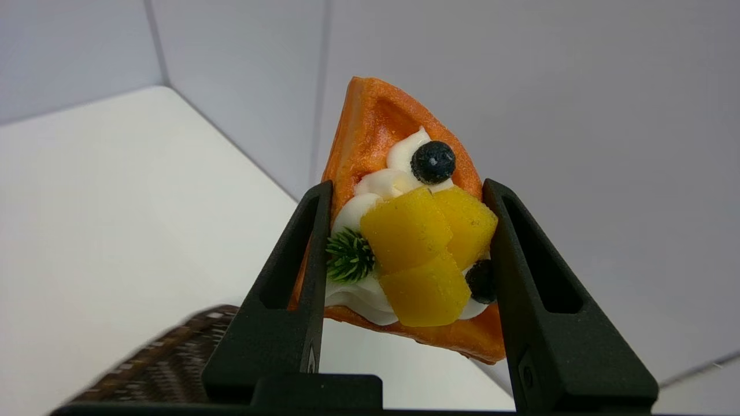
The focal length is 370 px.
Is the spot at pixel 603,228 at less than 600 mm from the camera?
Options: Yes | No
Yes
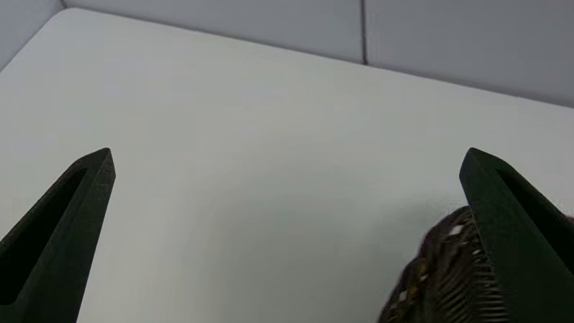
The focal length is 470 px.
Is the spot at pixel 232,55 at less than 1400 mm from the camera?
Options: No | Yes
Yes
